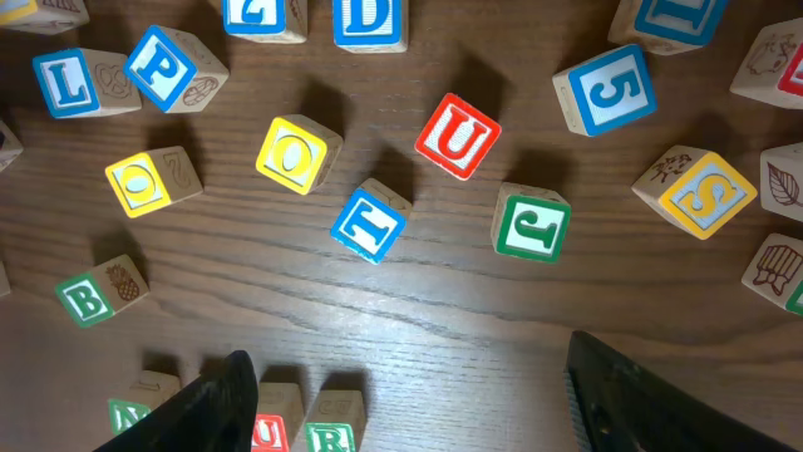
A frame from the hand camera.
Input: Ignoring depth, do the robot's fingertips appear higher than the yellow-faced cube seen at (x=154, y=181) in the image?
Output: No
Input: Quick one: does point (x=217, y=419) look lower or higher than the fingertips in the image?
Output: Lower
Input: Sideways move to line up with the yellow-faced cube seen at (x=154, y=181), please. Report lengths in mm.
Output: Left 128 mm
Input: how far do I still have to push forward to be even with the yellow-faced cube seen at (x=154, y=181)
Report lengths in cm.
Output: 13 cm
